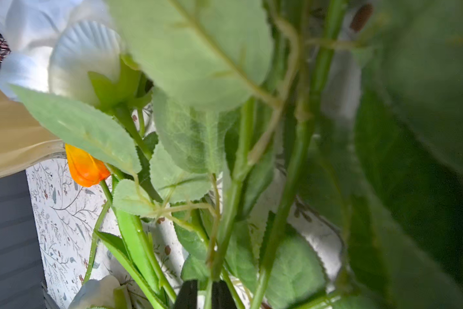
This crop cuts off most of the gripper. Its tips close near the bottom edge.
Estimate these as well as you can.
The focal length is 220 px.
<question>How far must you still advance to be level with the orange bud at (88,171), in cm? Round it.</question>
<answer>Approximately 9 cm.</answer>
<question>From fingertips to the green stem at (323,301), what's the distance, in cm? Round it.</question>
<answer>About 5 cm.</answer>
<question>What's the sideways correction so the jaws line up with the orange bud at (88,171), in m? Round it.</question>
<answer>Just about 0.09 m left.</answer>
